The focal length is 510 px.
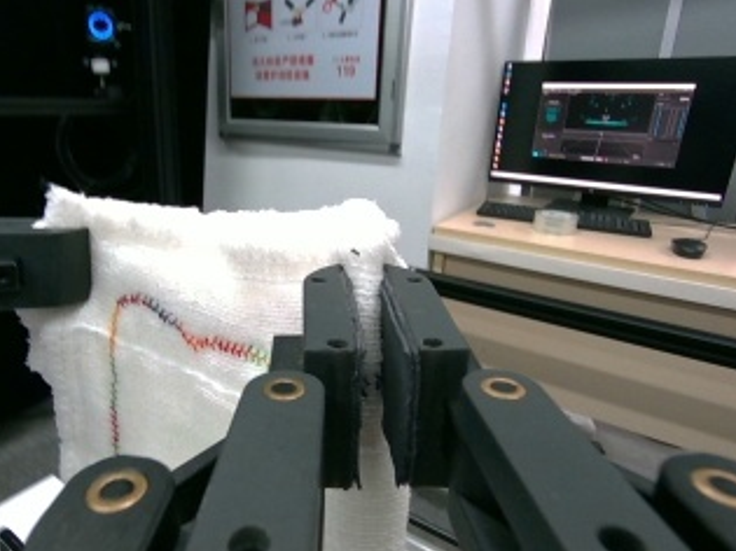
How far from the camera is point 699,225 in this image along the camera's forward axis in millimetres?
1456

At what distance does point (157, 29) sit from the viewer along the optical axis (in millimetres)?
1234

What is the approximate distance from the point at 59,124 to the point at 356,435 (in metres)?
1.46

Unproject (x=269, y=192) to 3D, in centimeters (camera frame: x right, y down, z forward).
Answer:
(-31.0, -26.0, 156.8)

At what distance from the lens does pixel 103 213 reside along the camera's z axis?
0.15m

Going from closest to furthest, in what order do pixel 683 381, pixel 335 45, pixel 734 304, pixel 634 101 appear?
pixel 734 304
pixel 683 381
pixel 335 45
pixel 634 101

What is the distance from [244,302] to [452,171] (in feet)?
4.29

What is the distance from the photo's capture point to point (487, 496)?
7.0cm

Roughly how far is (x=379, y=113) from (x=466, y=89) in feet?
0.77

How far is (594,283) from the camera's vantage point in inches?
46.47

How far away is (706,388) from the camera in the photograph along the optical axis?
1.17 metres

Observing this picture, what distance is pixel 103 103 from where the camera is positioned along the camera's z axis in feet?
4.13

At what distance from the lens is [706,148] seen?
53.89 inches

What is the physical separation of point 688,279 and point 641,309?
106 millimetres

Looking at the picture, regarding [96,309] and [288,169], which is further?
[288,169]

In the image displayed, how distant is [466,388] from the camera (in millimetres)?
72

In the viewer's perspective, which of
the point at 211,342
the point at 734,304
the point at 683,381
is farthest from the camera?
the point at 683,381

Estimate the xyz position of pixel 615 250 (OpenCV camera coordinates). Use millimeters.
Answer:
(559, -56, 1215)

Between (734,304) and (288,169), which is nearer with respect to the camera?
(734,304)

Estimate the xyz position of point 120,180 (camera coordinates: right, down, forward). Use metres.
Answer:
(-0.722, -0.276, 1.411)

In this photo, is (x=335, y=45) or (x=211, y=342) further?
(x=335, y=45)

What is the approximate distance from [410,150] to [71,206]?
47.83 inches

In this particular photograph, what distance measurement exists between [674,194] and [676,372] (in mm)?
509
